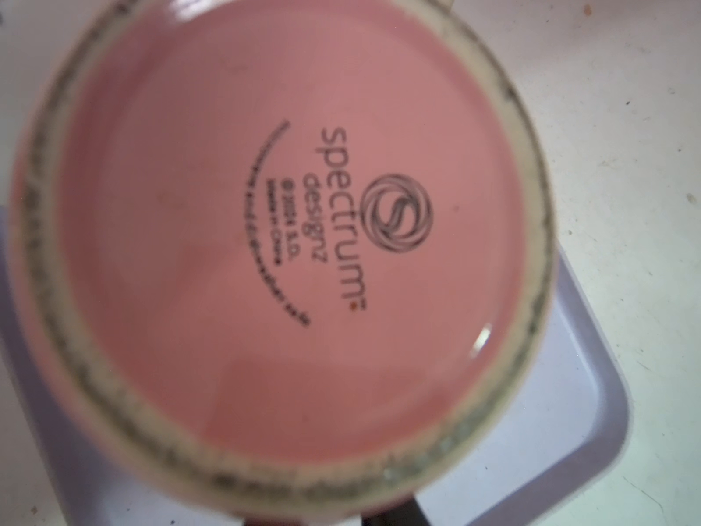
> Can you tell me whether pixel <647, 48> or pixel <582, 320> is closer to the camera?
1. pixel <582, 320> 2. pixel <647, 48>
1.
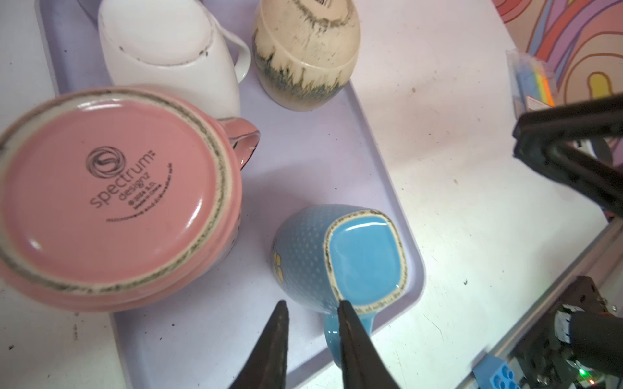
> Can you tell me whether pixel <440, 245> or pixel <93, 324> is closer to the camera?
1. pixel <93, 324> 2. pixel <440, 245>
1.
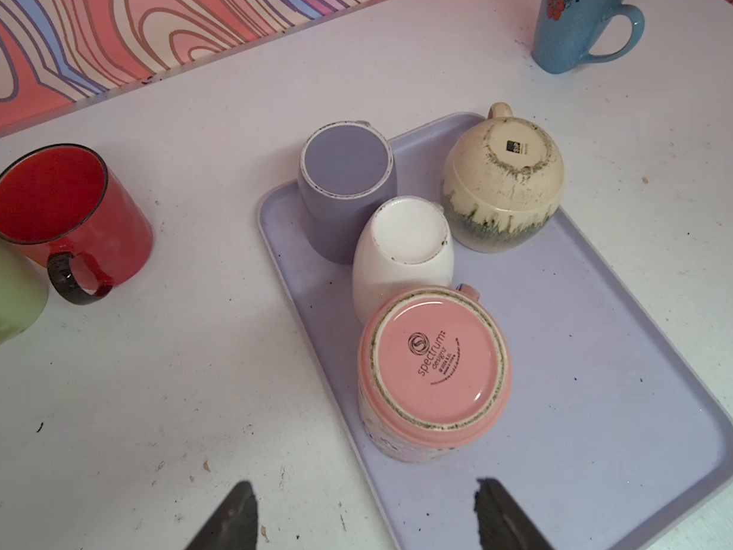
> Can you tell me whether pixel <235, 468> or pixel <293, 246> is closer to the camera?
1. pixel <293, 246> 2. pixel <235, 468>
2.
